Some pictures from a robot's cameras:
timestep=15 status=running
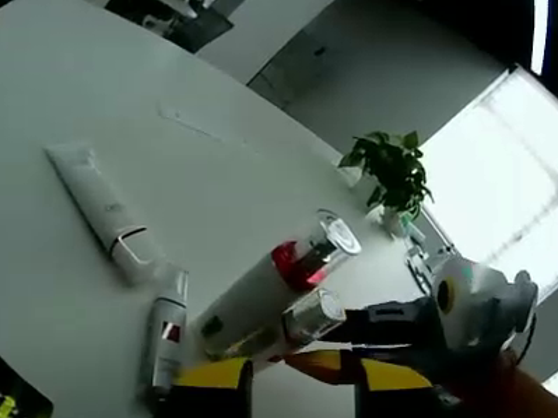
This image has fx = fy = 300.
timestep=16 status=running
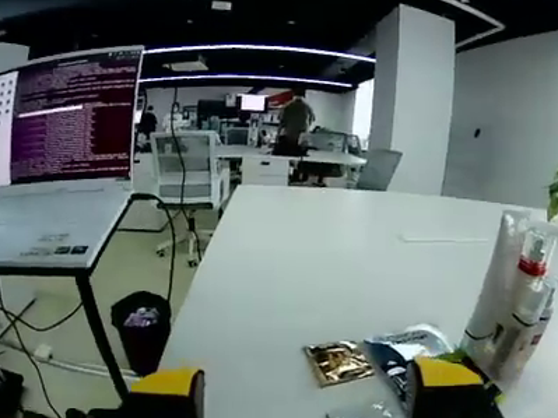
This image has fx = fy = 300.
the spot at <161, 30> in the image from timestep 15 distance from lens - 2375 millimeters
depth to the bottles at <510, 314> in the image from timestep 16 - 246 millimeters
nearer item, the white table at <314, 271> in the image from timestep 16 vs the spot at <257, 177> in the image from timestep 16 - the white table at <314, 271> in the image from timestep 16
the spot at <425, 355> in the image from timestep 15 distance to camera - 188 millimeters
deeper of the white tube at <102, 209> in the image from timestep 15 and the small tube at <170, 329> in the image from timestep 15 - the white tube
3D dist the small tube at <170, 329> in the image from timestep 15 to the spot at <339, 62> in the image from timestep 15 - 3697 millimeters
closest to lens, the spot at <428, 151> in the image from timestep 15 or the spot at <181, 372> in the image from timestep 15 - the spot at <181, 372> in the image from timestep 15
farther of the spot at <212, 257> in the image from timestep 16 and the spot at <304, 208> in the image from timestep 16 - the spot at <304, 208> in the image from timestep 16
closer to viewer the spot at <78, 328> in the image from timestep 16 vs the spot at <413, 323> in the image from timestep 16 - the spot at <413, 323> in the image from timestep 16
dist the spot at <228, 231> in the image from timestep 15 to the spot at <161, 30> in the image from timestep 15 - 2898 millimeters
